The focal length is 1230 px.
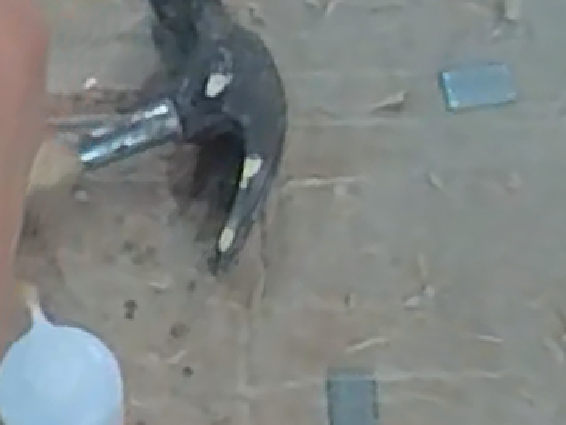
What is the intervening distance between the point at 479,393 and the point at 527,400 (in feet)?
0.049

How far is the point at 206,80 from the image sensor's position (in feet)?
1.289

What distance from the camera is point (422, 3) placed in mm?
436

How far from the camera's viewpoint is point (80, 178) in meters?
0.393

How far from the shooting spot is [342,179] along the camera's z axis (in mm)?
408

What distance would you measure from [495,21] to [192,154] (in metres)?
0.118

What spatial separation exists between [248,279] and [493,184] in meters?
0.088

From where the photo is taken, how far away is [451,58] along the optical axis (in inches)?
16.84

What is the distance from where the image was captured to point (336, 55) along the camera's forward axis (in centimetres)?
42.8

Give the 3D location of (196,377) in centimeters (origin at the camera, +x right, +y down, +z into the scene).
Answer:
(-2.7, 5.1, 37.7)

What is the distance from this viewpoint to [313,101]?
0.419 metres

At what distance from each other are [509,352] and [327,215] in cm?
7.2

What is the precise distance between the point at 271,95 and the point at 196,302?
0.070 metres

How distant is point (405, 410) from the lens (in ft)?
1.246

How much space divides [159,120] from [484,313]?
120mm

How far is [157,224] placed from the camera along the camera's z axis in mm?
397

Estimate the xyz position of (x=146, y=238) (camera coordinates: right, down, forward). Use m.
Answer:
(-0.044, 0.009, 0.395)

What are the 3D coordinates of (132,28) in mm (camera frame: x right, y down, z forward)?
(-52, -63, 423)
